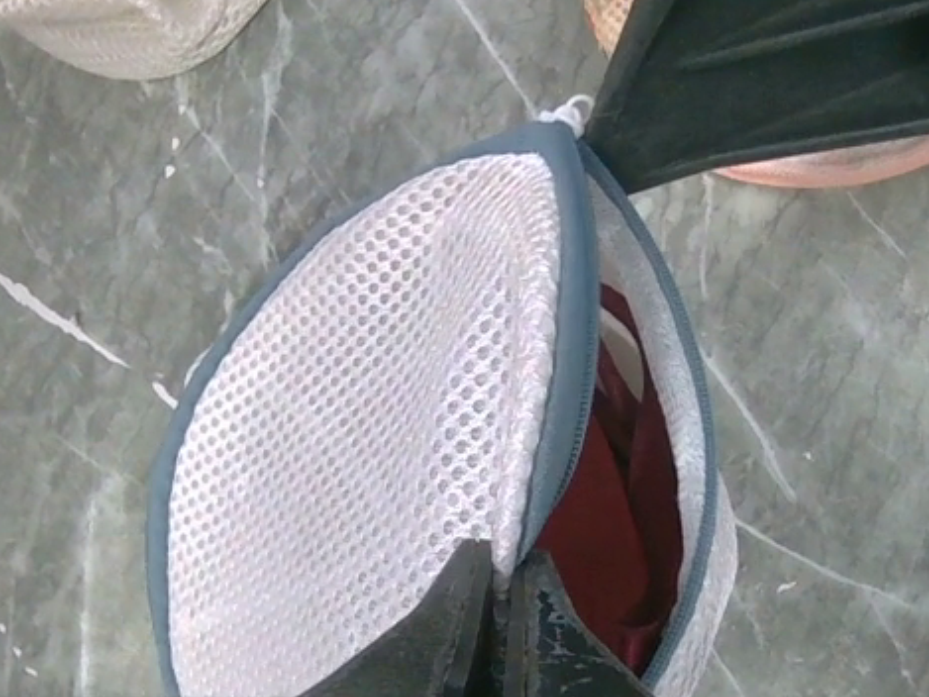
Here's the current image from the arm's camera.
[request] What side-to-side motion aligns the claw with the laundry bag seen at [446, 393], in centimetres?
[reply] Best guess: 1.3 centimetres to the left.
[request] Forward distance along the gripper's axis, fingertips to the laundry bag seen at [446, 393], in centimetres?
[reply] Looks like 3.1 centimetres.
